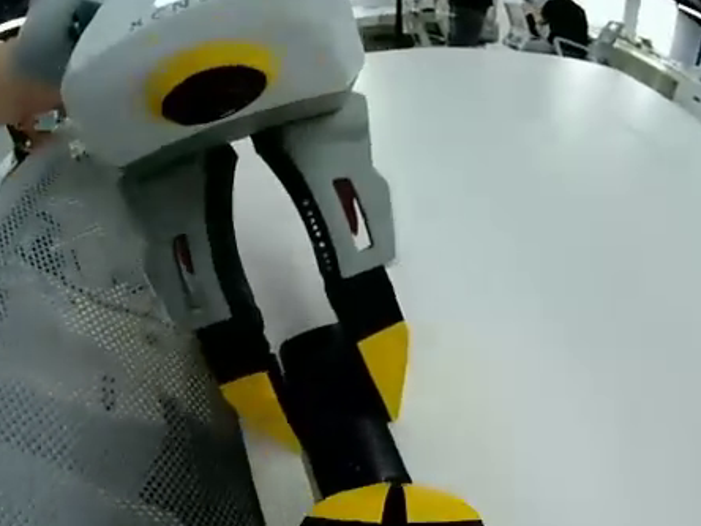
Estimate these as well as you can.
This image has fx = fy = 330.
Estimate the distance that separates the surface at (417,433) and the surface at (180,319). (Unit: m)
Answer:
roughly 0.117 m
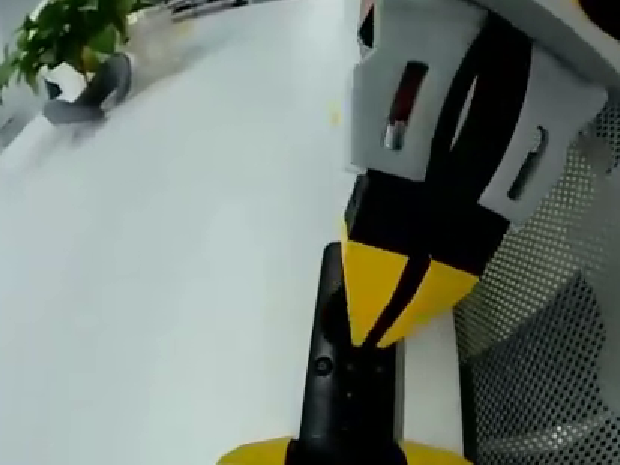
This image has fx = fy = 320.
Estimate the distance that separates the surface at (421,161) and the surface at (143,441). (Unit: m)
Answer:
roughly 0.181 m
